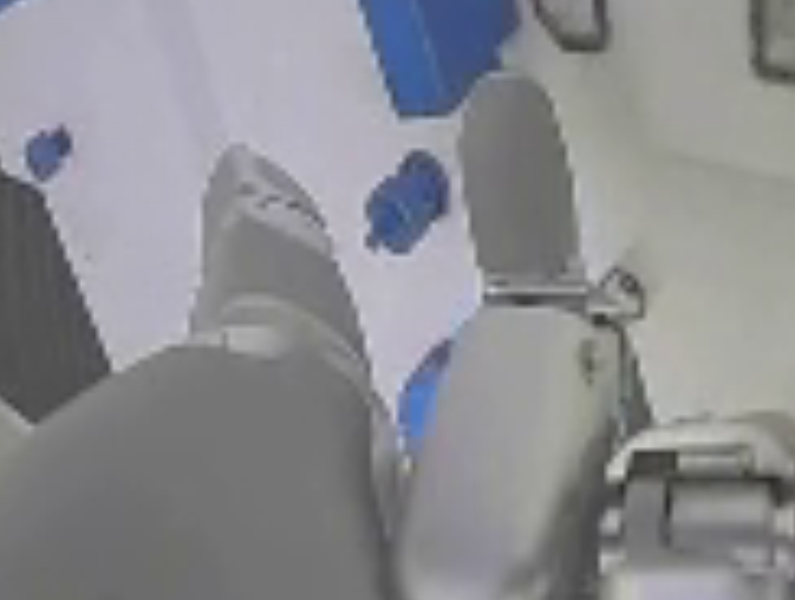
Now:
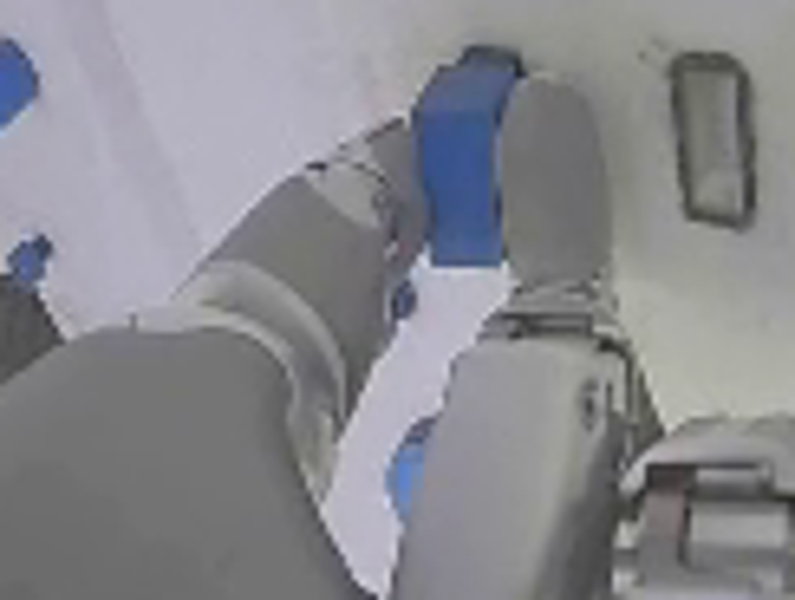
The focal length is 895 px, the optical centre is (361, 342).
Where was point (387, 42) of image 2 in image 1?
out of view
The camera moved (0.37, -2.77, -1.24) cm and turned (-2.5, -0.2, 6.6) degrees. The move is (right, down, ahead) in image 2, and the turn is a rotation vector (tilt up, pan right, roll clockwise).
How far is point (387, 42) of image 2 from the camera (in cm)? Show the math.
In image 1: out of view, so can't triangulate
Estimated depth ≈ 15.3 cm
